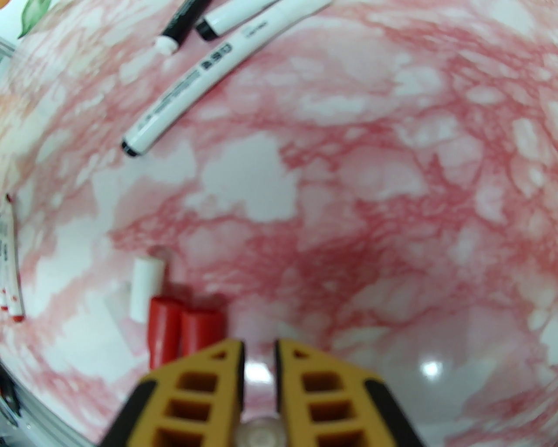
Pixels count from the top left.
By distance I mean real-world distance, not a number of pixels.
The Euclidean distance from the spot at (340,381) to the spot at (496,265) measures eighty-one millimetres.
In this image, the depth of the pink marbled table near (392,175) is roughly one hundred eight millimetres.
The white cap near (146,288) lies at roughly one hundred twenty-five millimetres from the camera.
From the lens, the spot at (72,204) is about one hundred seventy-four millimetres away.
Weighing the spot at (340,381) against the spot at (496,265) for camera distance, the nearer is the spot at (340,381).
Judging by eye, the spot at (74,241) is one hundred sixty-seven millimetres from the camera.
